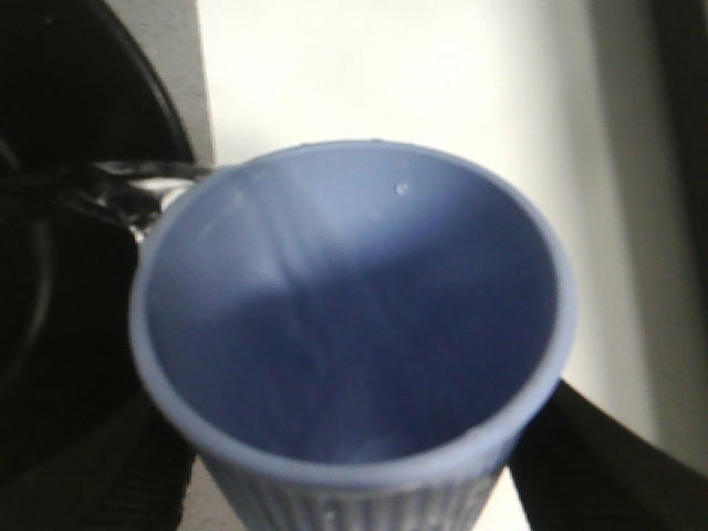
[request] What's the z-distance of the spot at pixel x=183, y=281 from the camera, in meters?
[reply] 0.115 m.
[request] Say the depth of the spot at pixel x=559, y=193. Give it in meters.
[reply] 0.318 m.
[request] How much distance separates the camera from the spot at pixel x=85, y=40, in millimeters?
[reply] 188 mm.
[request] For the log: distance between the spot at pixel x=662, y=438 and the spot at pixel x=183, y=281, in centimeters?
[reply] 30.1 cm.
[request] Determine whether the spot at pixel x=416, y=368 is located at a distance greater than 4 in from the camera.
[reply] Yep.
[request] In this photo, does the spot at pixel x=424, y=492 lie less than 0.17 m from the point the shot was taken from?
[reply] Yep.
